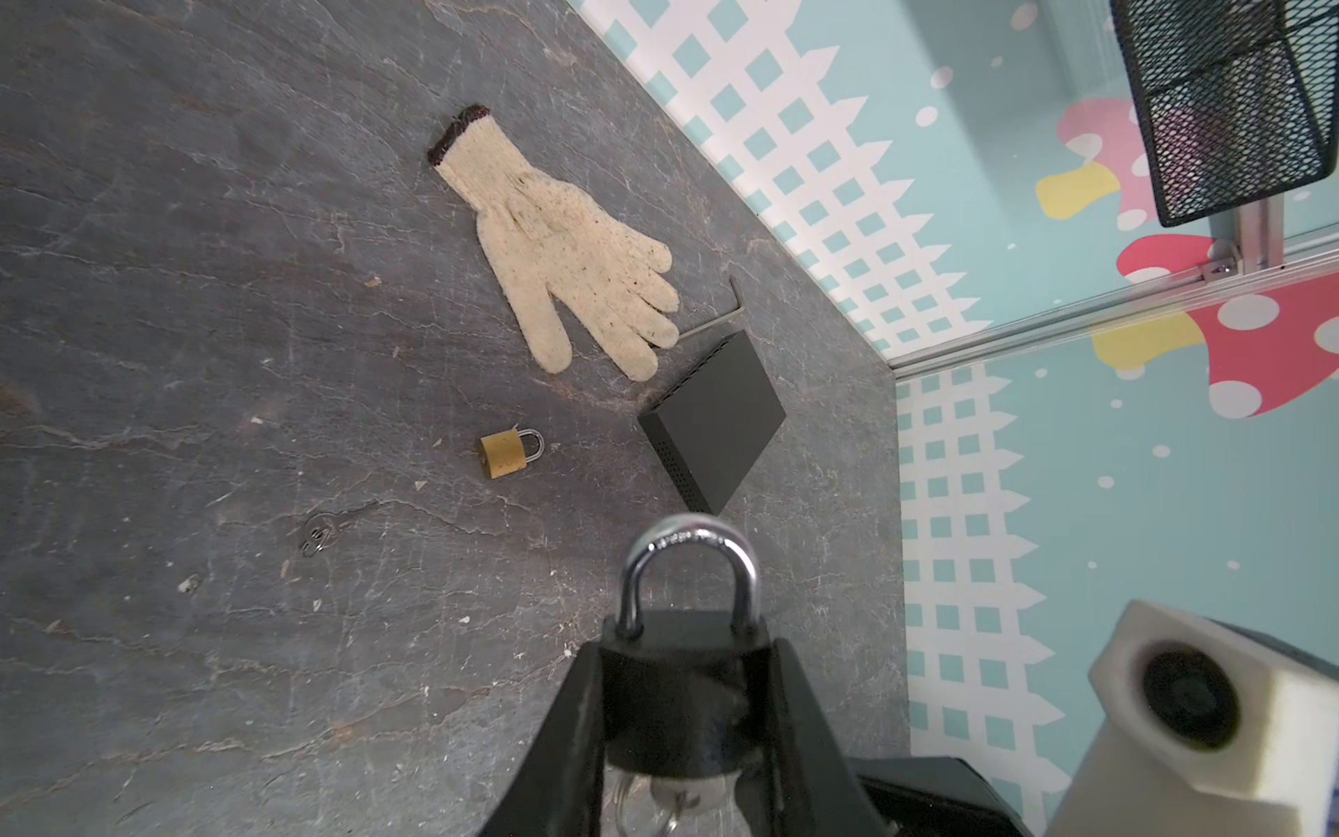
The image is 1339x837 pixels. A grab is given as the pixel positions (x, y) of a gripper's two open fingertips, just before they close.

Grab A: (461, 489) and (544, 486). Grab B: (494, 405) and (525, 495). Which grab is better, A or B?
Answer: B

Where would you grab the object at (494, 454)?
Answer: [[491, 417], [514, 490]]

